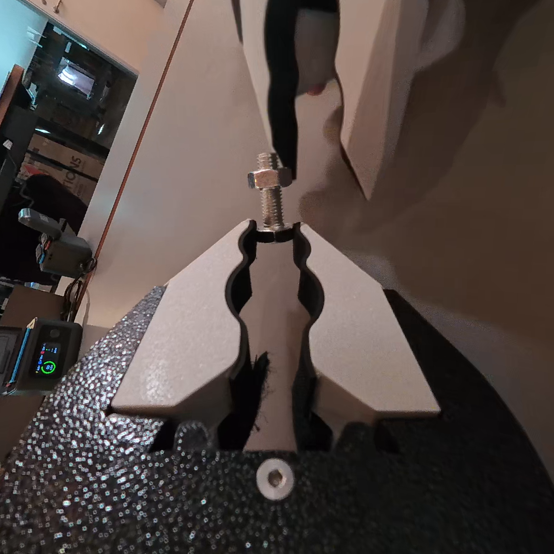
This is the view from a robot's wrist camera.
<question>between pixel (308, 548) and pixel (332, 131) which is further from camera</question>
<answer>pixel (332, 131)</answer>
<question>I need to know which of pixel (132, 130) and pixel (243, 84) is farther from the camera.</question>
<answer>pixel (132, 130)</answer>
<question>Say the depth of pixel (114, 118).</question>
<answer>~3491 mm</answer>
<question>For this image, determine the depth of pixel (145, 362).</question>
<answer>~73 mm</answer>
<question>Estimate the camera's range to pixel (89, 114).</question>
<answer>~3358 mm</answer>
